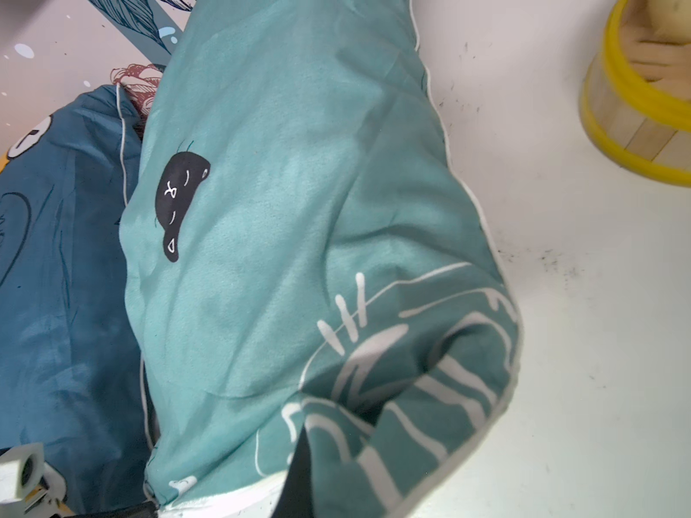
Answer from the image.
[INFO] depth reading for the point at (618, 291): 236 millimetres
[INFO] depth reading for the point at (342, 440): 77 millimetres
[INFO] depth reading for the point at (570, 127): 283 millimetres
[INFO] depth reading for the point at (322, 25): 172 millimetres
